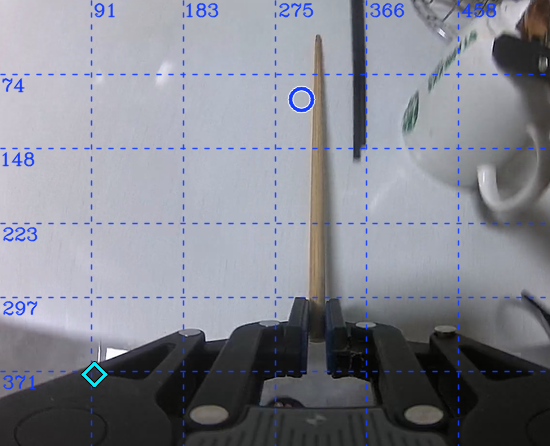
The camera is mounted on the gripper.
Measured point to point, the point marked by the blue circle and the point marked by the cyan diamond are 22.8 cm apart.
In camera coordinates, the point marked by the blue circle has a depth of 25.4 cm.
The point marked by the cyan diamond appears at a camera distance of 7.1 cm.
